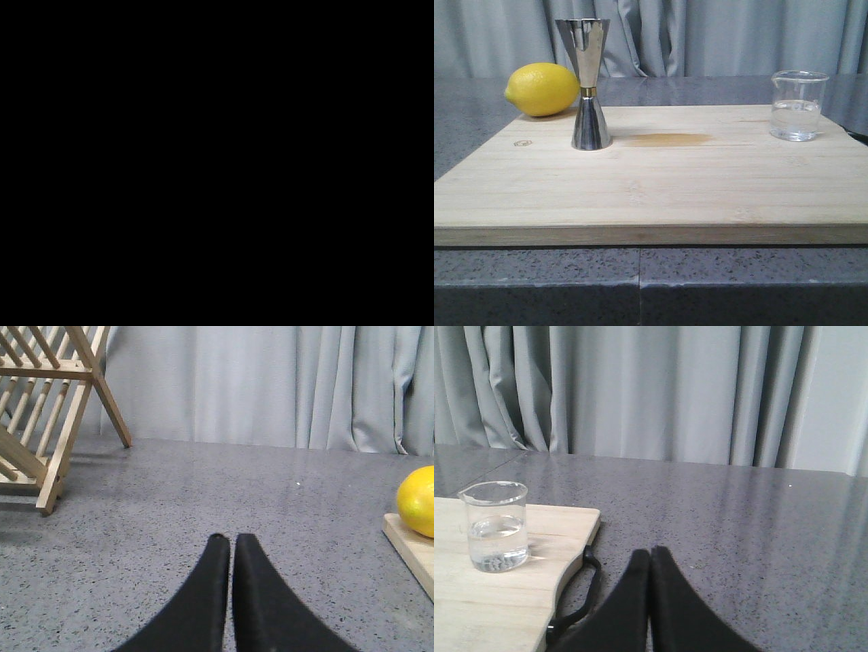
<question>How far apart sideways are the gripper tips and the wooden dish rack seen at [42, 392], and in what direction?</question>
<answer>For the wooden dish rack seen at [42, 392]: 9.2 inches left.</answer>
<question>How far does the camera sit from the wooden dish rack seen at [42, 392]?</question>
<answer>The depth is 18.8 inches.</answer>
